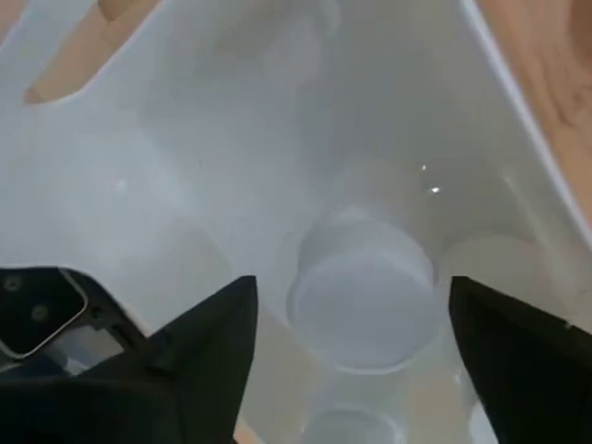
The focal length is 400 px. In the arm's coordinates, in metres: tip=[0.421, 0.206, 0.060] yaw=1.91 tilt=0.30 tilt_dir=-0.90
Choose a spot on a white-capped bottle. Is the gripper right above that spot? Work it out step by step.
White-capped bottle: at (361, 289)
Spot straight below the gripper: (359, 291)
Gap right in the image ≈ 0.002 m
Gap up in the image ≈ 0.010 m
Image right, in the arm's axes = (cos(yaw), sin(yaw)) = (cos(1.91), sin(1.91)) = (-0.333, 0.943)
Image up, in the arm's axes = (-sin(yaw), cos(yaw)) = (-0.943, -0.333)
Move = gap right * image right + gap up * image up = 0.002 * (-0.333, 0.943) + 0.010 * (-0.943, -0.333) = (-0.010, -0.001) m
Target = tip + move = (0.421, 0.206) + (-0.010, -0.001) = (0.411, 0.205) m
Distance to move = sqrt((-0.010)^2 + (-0.001)^2) = 0.010 m
Lined up (within 0.02 m)? 0.010 < 0.02, so yes
